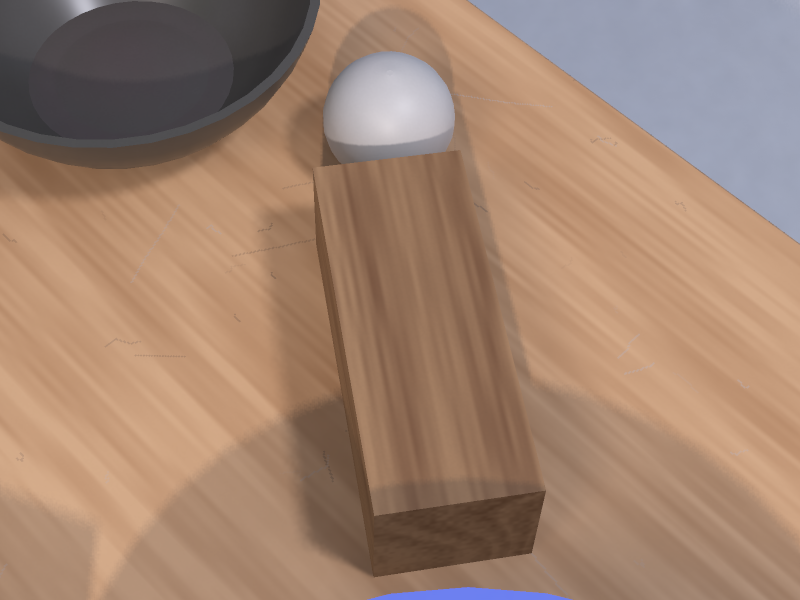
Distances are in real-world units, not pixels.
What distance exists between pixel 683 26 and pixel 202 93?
1148 mm

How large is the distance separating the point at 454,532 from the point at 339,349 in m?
0.062

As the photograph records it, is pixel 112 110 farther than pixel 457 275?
Yes

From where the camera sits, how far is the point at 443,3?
0.494 m

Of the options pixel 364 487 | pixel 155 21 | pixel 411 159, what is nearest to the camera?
pixel 364 487

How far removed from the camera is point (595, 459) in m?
0.398

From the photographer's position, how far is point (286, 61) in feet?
1.385

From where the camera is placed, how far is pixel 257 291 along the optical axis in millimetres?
427

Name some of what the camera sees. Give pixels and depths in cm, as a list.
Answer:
- block (424, 366): 37.1 cm

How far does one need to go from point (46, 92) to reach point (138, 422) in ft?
0.406

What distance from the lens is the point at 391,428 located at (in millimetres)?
360

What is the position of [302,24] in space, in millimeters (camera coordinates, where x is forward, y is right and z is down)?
(438, -29, -83)

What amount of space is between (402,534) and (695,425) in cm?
9.6

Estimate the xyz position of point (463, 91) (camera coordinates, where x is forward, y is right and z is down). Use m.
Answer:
(0.472, 0.021, -0.068)

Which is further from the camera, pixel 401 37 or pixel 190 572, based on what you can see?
pixel 401 37

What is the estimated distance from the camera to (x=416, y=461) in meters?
0.355

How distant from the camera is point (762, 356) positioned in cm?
41.8

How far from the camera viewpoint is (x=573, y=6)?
5.066ft
